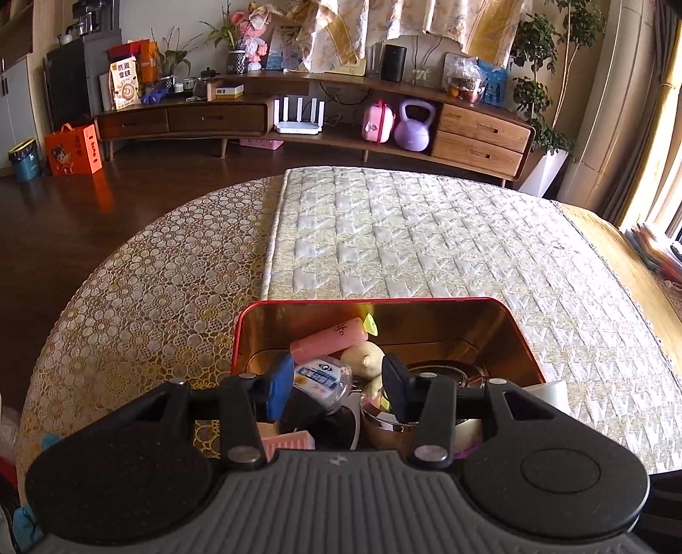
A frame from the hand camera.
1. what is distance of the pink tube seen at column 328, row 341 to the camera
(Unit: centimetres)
20.8cm
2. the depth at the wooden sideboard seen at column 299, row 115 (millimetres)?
1545mm
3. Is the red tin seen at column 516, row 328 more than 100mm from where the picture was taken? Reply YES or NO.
YES
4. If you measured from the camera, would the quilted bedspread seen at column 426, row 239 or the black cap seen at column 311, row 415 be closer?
the black cap
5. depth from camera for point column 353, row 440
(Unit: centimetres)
15.9cm
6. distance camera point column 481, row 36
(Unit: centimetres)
116.7cm
